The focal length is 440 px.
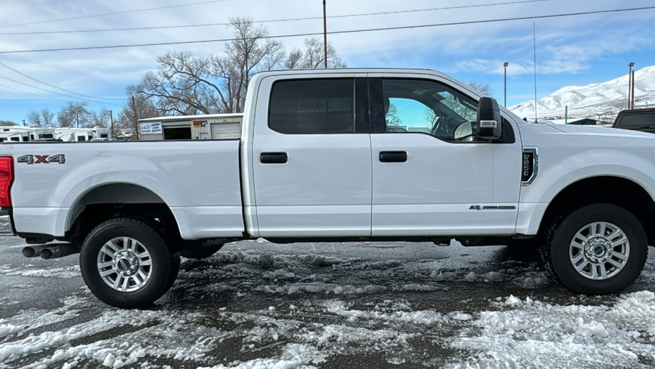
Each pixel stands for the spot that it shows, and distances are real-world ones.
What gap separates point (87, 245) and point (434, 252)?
4040mm

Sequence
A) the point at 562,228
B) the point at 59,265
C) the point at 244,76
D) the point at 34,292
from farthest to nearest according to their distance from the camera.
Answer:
the point at 244,76 → the point at 59,265 → the point at 34,292 → the point at 562,228

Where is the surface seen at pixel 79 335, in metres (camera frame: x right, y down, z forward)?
(-1.96, 1.20, 3.53)

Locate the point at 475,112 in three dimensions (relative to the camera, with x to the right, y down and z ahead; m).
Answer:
(1.35, -0.66, 3.99)

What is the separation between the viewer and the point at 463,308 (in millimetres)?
3823

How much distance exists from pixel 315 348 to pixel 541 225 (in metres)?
2.49

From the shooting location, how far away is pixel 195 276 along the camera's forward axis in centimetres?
503

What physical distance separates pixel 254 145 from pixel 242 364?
5.99 ft

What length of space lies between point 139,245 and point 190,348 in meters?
1.26

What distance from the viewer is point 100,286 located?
403cm

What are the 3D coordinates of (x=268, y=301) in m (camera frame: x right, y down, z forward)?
(-0.55, 1.10, 4.16)

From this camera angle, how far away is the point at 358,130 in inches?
155

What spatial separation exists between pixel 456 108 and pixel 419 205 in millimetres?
983

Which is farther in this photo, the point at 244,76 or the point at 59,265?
the point at 244,76

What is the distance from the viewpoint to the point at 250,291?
446cm

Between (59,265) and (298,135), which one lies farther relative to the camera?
(59,265)

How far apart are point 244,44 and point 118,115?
40628 millimetres

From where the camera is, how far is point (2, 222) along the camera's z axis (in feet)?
13.1

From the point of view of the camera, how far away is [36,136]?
1810 inches

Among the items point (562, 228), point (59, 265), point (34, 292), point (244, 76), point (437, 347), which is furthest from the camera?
point (244, 76)

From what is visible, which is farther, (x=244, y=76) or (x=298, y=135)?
(x=244, y=76)

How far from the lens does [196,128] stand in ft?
87.8

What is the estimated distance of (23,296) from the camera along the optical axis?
4.56 metres
